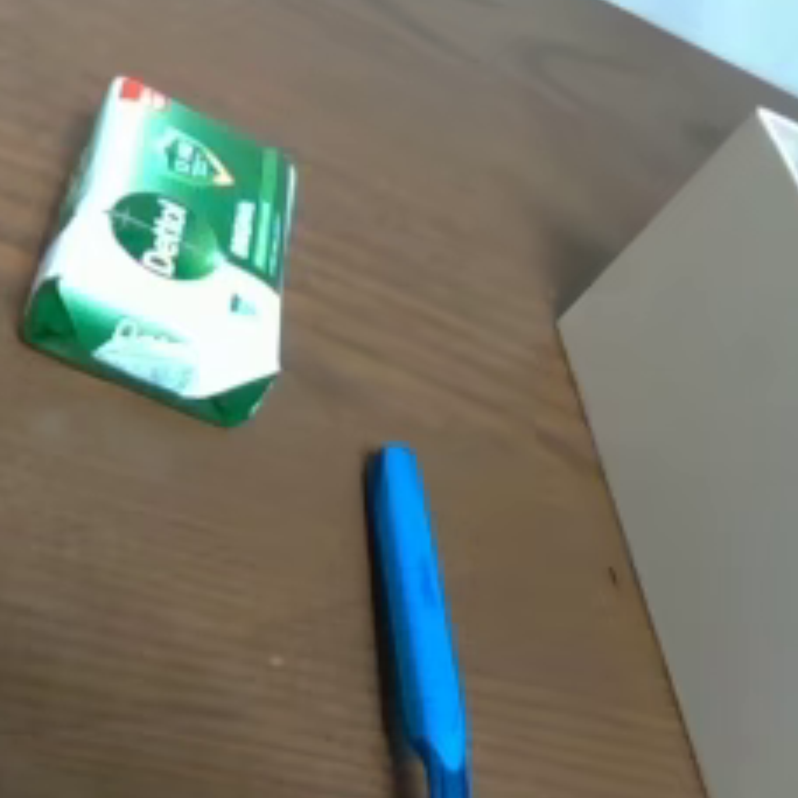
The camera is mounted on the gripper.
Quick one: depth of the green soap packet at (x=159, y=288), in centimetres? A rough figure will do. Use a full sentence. The estimated depth of the green soap packet at (x=159, y=288) from the camera is 26 centimetres.
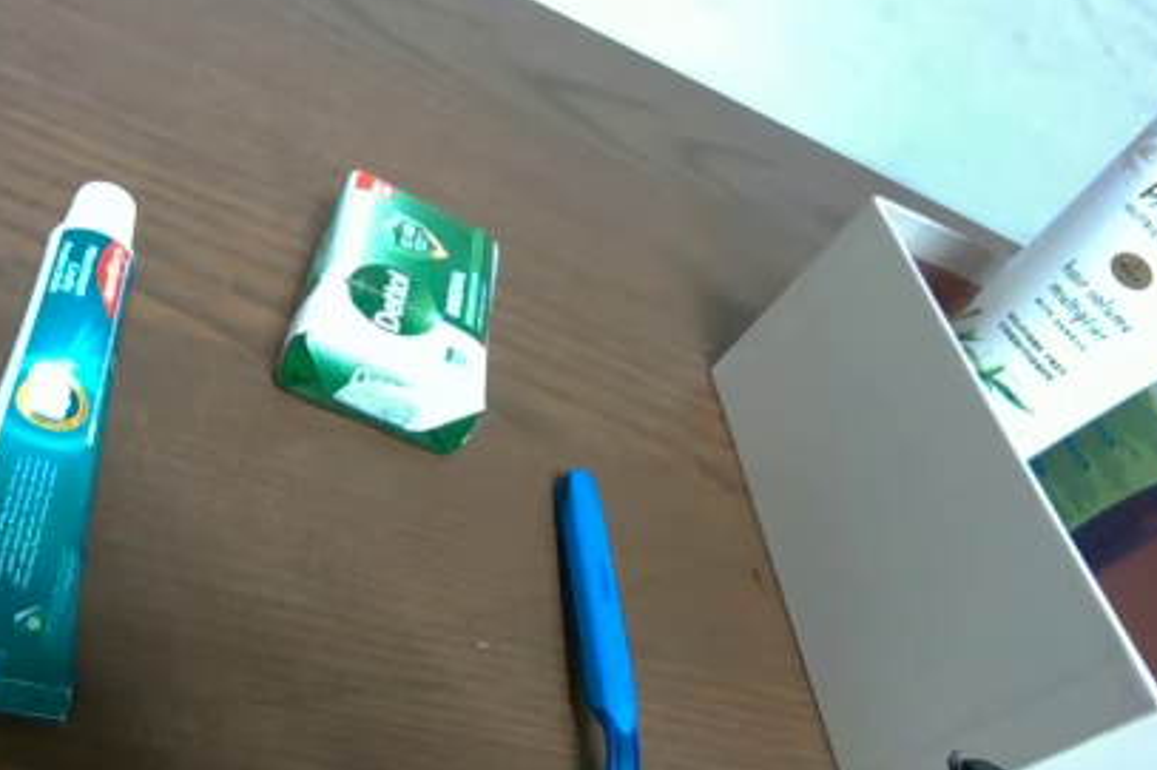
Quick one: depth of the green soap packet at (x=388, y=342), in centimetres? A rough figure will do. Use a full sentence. The estimated depth of the green soap packet at (x=388, y=342) from the camera is 26 centimetres.
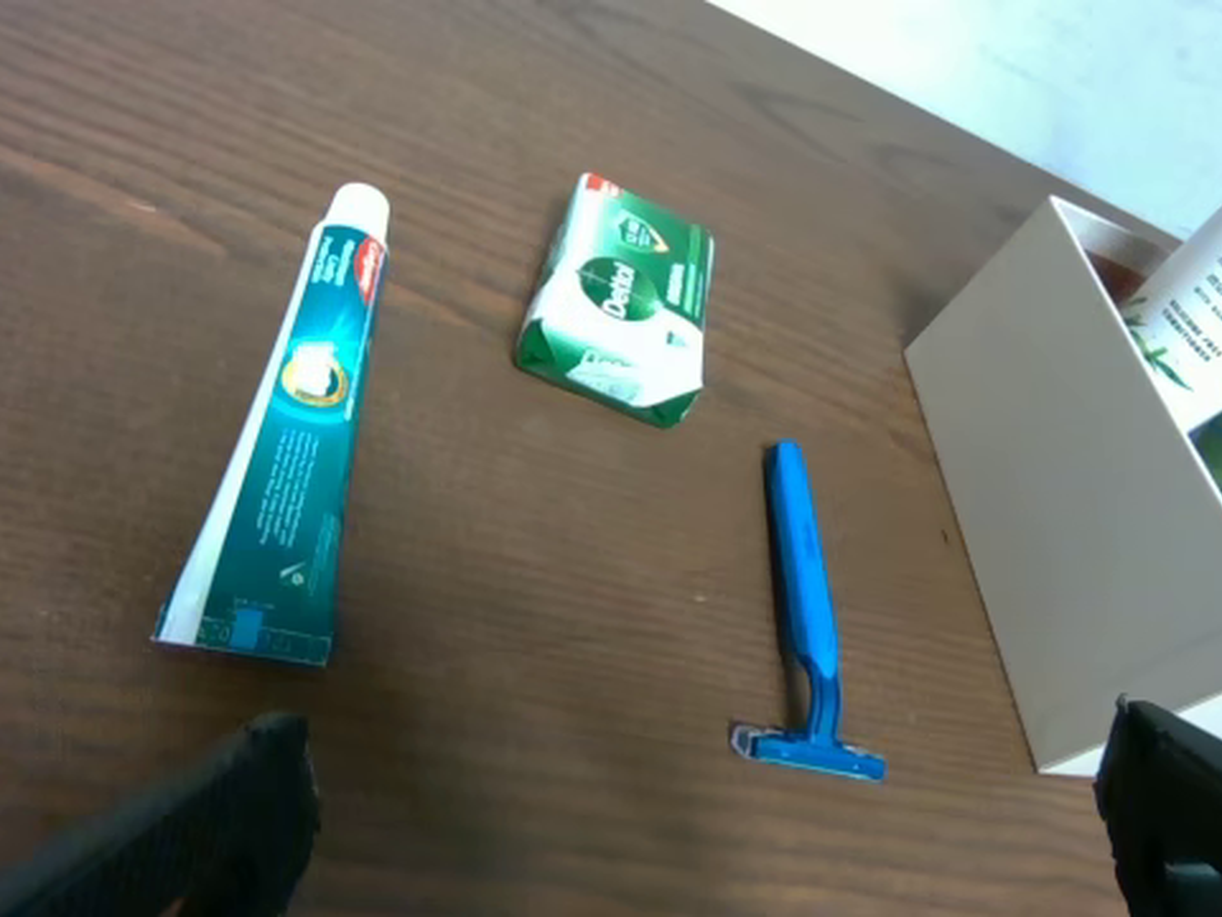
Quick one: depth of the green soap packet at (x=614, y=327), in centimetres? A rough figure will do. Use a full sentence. The estimated depth of the green soap packet at (x=614, y=327) from the camera is 26 centimetres.
